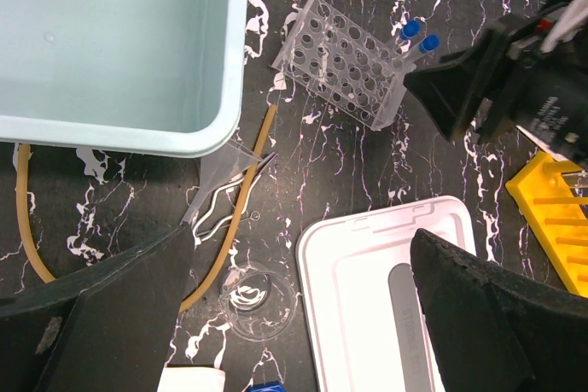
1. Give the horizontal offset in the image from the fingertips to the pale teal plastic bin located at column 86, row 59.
Left by 18.7 centimetres
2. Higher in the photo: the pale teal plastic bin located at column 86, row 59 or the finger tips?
The pale teal plastic bin located at column 86, row 59
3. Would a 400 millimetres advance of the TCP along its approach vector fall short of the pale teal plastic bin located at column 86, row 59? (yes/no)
No
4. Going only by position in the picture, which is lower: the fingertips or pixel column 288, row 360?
Pixel column 288, row 360
